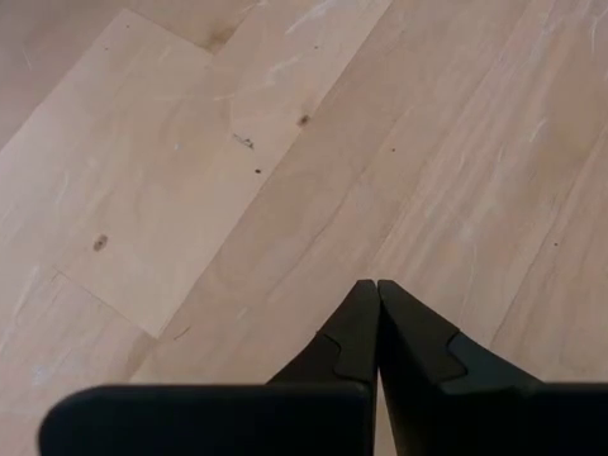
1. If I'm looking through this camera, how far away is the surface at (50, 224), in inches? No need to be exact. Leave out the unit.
6
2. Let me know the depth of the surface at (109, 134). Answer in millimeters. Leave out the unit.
162
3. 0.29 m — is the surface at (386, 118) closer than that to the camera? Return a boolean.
true
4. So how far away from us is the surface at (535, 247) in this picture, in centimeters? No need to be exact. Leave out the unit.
13
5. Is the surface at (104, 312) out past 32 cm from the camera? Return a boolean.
false
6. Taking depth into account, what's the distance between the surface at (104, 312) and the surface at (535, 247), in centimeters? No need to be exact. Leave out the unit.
15
